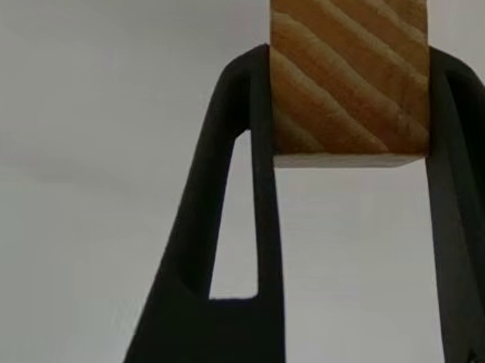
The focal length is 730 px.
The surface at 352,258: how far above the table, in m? 0.000 m.
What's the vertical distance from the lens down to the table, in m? 0.203 m.
